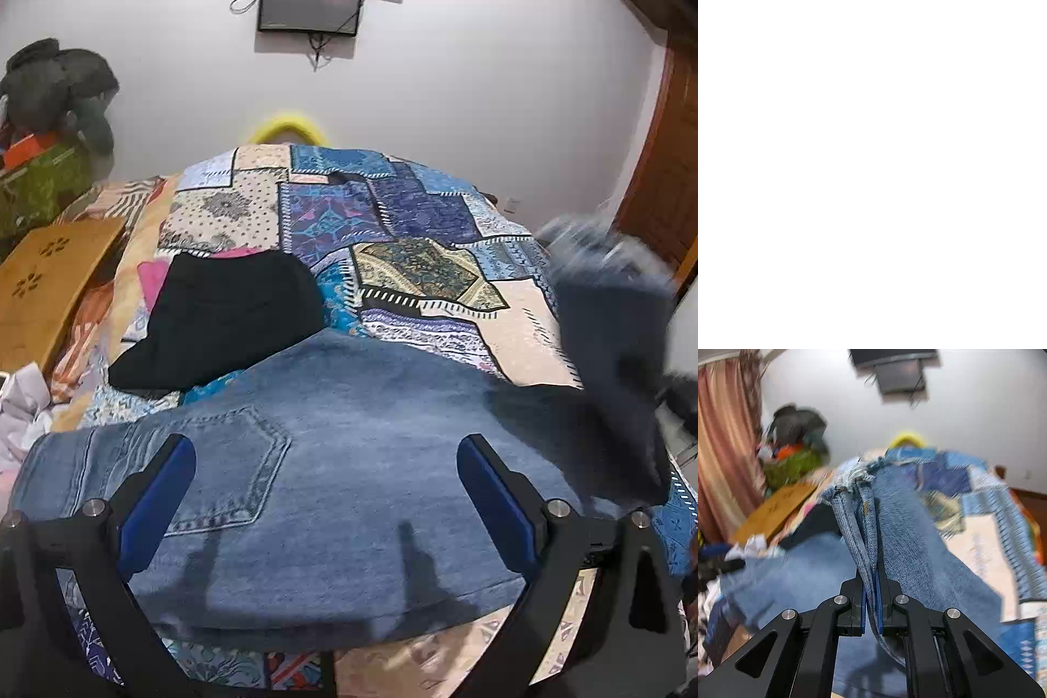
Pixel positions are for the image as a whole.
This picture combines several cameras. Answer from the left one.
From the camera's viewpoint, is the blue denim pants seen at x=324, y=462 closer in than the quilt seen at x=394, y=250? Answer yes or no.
yes
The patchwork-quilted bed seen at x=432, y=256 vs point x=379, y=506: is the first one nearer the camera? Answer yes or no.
no
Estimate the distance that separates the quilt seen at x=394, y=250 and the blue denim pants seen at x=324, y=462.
It comes to 373mm.
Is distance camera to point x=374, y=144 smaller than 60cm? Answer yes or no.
no
